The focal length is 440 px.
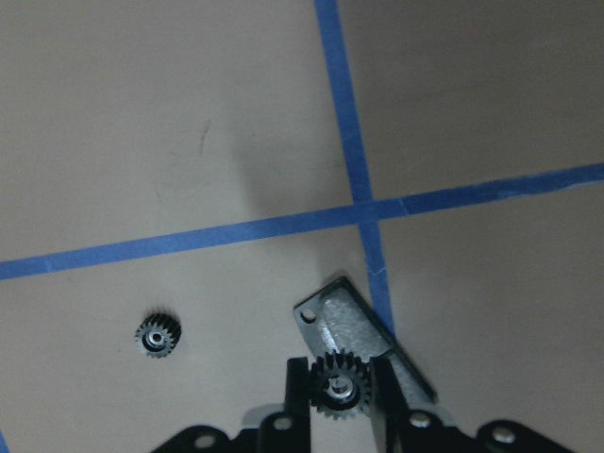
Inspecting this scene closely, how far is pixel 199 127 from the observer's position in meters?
0.203

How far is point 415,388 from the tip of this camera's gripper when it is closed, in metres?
0.080

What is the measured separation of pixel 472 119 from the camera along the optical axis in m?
0.197

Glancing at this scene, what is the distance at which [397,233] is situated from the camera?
212 mm

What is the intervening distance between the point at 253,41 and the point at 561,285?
186 mm

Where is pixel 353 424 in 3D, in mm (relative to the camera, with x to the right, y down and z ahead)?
(14, 56, 124)

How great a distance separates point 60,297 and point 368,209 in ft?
0.538

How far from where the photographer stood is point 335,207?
0.687 ft

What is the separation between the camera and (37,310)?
0.750 ft

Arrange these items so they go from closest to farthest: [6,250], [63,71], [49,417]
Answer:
1. [63,71]
2. [6,250]
3. [49,417]

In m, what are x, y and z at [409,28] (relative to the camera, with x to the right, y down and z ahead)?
(0.045, -0.086, 0.189)

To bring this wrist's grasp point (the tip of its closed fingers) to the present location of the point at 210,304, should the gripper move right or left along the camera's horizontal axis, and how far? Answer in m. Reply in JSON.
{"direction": "left", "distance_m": 0.060}

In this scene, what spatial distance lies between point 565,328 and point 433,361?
6.8 cm

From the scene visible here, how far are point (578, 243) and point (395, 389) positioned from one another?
5.37 inches

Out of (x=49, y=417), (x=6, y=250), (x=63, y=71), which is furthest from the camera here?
(x=49, y=417)

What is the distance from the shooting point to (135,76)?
0.649 ft

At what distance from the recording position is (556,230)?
20.8 centimetres

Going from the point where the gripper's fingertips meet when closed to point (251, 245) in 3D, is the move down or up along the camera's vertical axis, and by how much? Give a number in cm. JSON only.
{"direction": "up", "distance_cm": 4.9}

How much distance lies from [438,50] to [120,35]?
140mm

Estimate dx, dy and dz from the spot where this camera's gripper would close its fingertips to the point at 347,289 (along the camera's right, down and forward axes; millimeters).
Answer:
(9, -27, 56)

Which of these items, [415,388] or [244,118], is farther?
[415,388]

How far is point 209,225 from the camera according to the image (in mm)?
214

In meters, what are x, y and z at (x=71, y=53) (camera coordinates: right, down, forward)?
(-0.105, -0.079, 0.196)

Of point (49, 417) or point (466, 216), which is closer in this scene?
point (466, 216)

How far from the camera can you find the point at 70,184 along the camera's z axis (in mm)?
211

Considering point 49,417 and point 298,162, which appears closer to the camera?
point 298,162

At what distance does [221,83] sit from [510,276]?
0.166 meters
